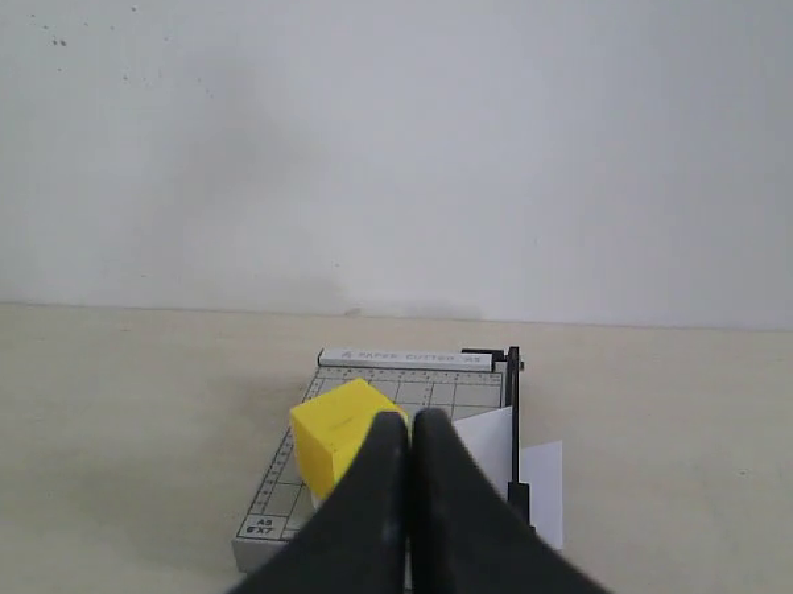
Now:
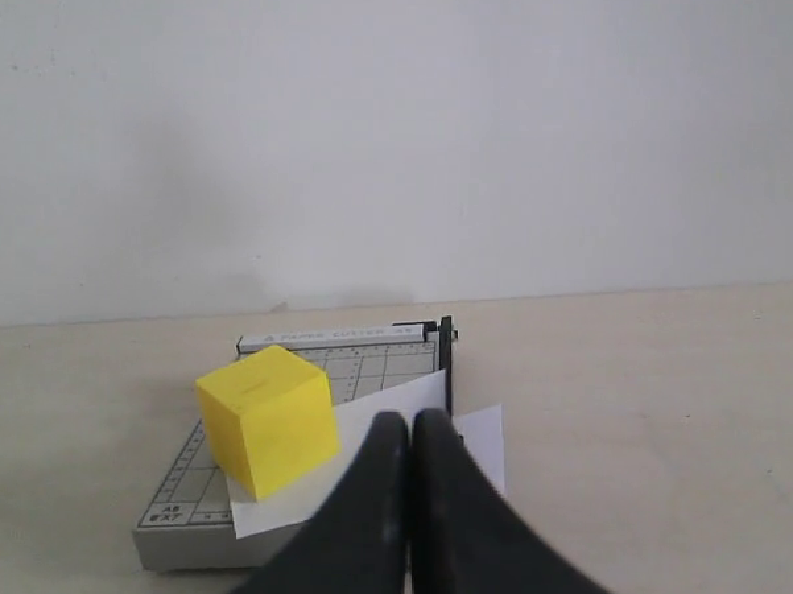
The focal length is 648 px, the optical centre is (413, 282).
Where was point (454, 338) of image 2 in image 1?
[520, 368]
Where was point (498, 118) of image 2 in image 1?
[580, 155]
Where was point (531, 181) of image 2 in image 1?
[607, 217]
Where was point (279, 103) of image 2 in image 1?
[369, 128]
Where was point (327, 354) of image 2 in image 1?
[401, 376]
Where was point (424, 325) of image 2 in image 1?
[492, 354]
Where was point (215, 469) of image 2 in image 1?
[302, 486]
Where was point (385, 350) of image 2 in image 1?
[455, 377]
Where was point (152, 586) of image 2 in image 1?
hidden
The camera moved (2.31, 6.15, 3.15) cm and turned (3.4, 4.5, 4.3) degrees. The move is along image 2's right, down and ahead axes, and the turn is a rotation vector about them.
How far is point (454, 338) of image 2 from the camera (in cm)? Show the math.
In image 1: (520, 368)
Lens distortion: small
Corrected for the turn = (520, 368) rotated by (-3.4, -4.5, -4.3) degrees = (477, 400)
Disparity in y = 400 - 338 = 62 px
Pixels from centre = 400 - 282 = 118 px
Depth = (focal length * move down - pixels from centre * move ahead) / disparity = (648 * 6.15 - 118 * 3.15) / 62 = (3985.2 - 371.7) / 62 = 3613.5 / 62 = 58.3 cm
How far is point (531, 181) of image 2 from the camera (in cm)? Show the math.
In image 1: (607, 217)
Lens distortion: small
Corrected for the turn = (607, 217) rotated by (-3.4, -4.5, -4.3) degrees = (548, 244)
Disparity in y = 244 - 181 = 63 px
Pixels from centre = 244 - 282 = -38 px
Depth = (focal length * move down - pixels from centre * move ahead) / disparity = (648 * 6.15 - (-38) * 3.15) / 63 = (3985.2 - (-119.7)) / 63 = 4104.9 / 63 = 65.2 cm
